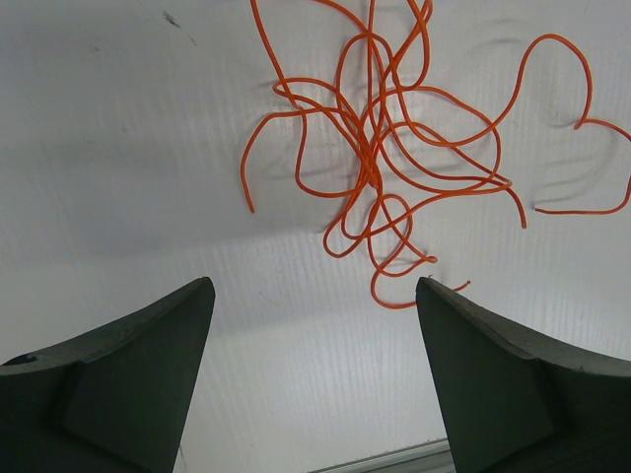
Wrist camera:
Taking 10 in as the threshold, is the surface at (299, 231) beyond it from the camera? no
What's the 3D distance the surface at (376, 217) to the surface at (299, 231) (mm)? It comes to 42 mm.
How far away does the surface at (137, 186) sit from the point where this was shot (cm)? 17.8 cm.
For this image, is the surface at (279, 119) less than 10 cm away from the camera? no
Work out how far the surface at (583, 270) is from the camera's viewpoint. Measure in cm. 24.5 cm or so.
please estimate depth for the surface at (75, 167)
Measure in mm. Depth: 171 mm.
